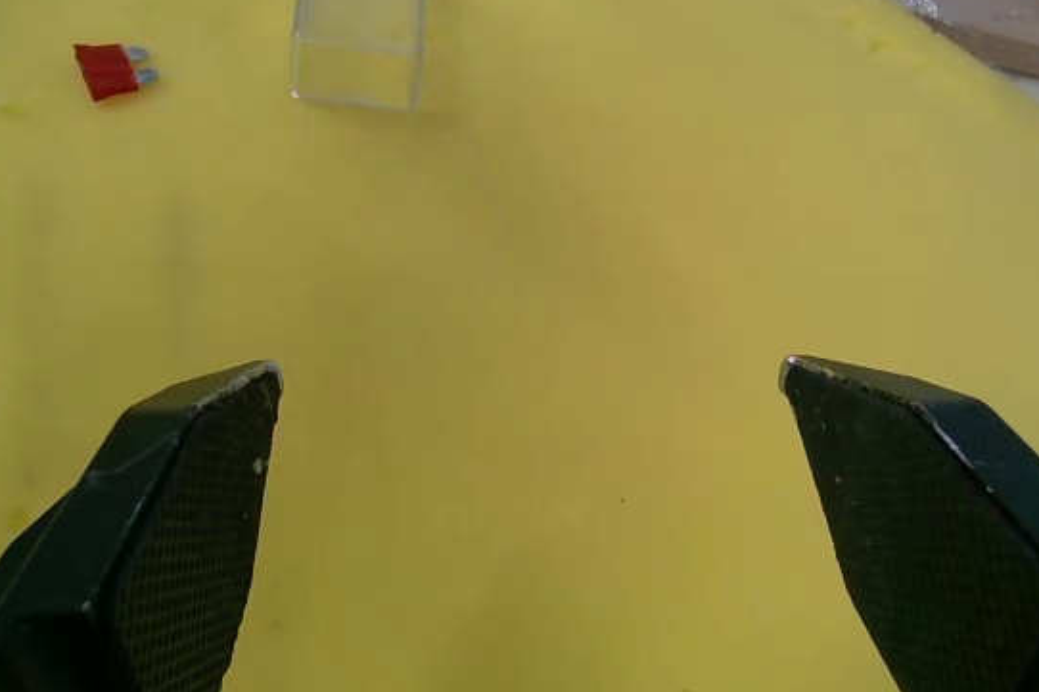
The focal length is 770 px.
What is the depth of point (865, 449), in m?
0.083
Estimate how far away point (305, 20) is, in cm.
21.8
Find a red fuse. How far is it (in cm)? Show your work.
Pixel: (108, 64)
Edges: (82, 74), (149, 56)
Size in the image = √((149 - 82)² + (74 - 56)²) = 69 px
Real size ≈ 2.0 cm
Distance from the camera = focal length · real size / size in the image = 770 · 2.0 / 69 = 22.3 cm
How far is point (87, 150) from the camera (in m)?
0.198
